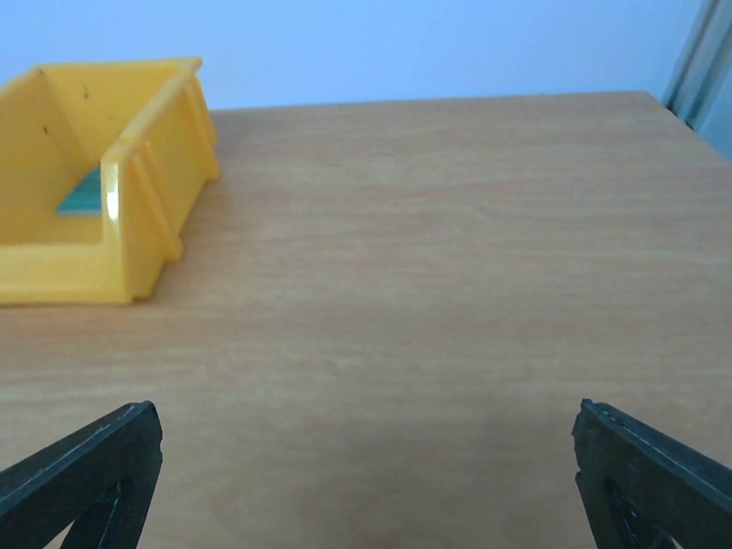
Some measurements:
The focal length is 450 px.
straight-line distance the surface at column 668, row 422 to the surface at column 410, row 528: 11 centimeters
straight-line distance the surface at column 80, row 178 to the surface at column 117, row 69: 9 centimeters
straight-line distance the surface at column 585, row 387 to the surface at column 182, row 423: 17 centimeters
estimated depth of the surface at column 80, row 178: 33 centimeters
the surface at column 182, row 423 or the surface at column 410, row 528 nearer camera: The surface at column 410, row 528
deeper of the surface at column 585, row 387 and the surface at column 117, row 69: The surface at column 117, row 69
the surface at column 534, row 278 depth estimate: 24 centimeters
